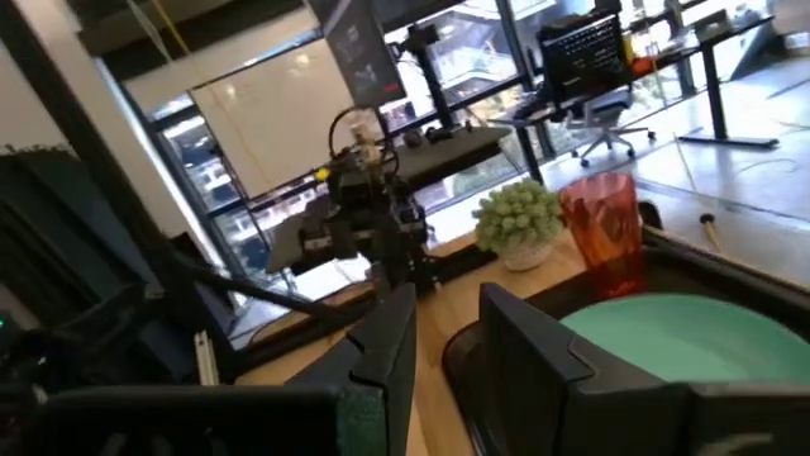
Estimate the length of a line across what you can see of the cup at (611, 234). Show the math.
Real size ≈ 7.5 cm
Edge pixels: (576, 243), (639, 227)
Size in pixels = √((639 − 576)² + (243 − 227)²) = 65 px
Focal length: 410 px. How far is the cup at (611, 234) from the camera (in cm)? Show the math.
Depth = focal length × real size / size in pixels = 410 × 7.5 / 65 = 47.3 cm
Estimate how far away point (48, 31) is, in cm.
303.6
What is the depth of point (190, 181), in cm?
344.5
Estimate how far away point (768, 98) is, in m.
3.455
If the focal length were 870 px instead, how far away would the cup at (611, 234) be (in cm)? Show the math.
Depth = focal length × real size / size in pixels = 870 × 7.5 / 65 = 100.4 cm
